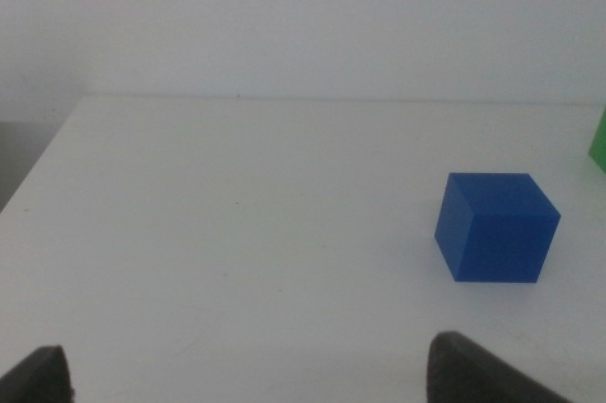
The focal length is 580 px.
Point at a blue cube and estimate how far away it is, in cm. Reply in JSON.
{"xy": [498, 213], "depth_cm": 33.3}
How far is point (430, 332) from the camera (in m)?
0.33
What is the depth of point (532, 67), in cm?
58.6
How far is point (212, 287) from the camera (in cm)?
36.2
